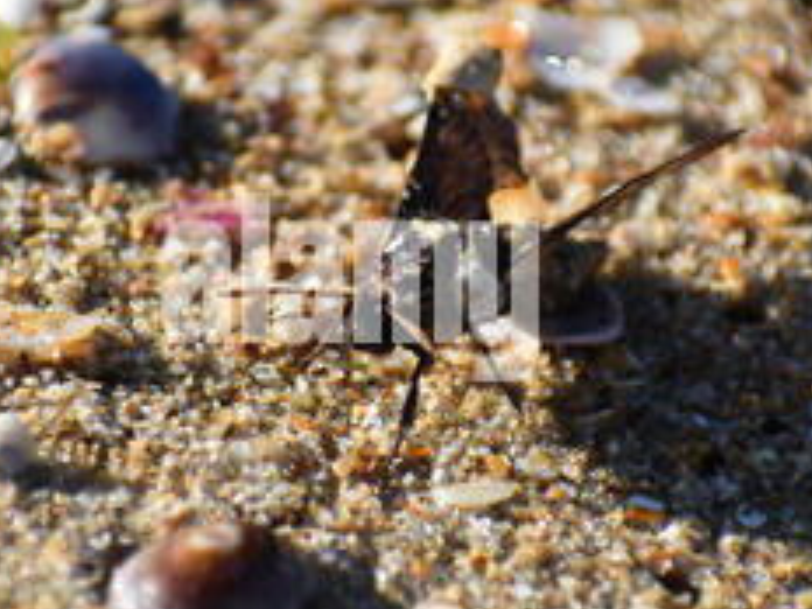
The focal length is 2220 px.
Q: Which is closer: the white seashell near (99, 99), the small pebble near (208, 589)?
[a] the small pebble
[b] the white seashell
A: a
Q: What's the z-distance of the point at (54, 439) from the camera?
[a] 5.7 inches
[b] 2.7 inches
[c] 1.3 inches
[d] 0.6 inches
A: a
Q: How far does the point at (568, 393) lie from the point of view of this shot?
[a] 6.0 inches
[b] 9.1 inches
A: a
